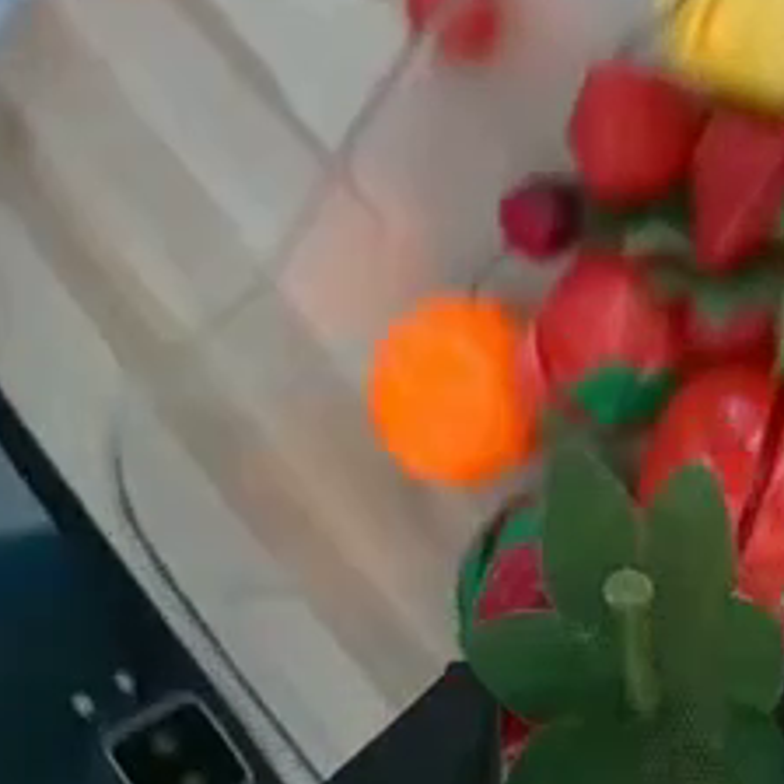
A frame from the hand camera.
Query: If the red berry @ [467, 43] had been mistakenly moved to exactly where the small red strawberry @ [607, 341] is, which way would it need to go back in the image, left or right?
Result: Left.
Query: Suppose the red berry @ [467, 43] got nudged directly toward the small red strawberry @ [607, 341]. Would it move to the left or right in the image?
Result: Right.
